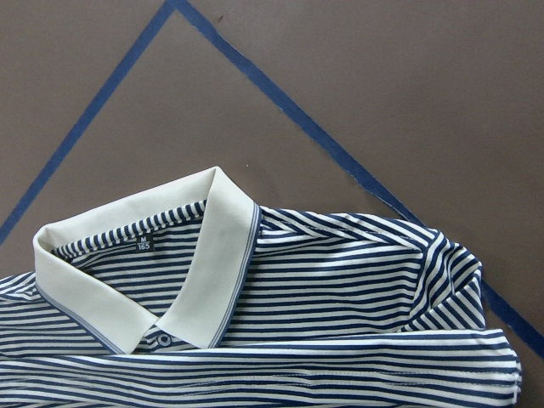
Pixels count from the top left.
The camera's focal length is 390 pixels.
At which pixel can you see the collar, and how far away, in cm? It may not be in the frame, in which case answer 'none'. (212, 255), 27.0 cm
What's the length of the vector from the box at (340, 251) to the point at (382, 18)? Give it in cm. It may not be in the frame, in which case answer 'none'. none
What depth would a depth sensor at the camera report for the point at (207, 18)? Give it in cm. around 27.7 cm
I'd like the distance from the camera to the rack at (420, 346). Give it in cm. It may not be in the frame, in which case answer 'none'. none
